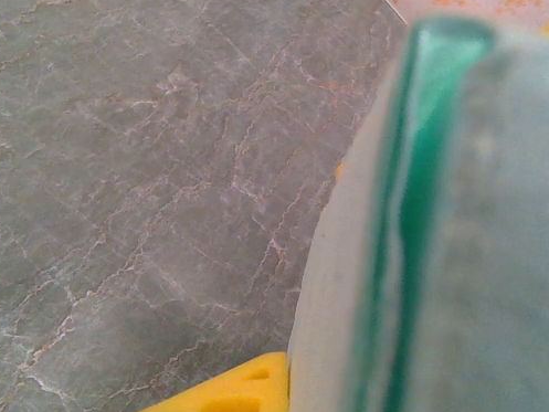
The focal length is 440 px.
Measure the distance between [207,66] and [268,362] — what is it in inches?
10.62

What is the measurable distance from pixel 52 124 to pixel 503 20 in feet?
1.771

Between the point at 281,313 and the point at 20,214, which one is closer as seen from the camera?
the point at 20,214

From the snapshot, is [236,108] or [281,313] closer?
[281,313]

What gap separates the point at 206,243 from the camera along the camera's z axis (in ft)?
0.809

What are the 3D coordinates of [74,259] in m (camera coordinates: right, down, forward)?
(-0.094, 0.025, 0.210)

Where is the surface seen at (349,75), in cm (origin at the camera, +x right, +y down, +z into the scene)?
(7.0, -12.2, 40.2)

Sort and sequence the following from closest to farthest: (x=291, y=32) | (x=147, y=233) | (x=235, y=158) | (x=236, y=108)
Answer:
(x=147, y=233), (x=235, y=158), (x=236, y=108), (x=291, y=32)

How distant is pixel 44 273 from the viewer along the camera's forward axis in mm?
201

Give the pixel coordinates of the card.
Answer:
(500, 270)

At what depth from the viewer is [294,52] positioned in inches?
14.83

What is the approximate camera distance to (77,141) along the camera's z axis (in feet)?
0.787

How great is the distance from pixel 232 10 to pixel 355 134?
0.146 meters

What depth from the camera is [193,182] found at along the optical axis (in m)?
0.262

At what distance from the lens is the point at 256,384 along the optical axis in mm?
74

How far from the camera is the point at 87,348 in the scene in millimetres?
194

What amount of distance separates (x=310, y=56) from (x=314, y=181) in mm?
138

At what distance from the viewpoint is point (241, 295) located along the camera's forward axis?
24.1 centimetres
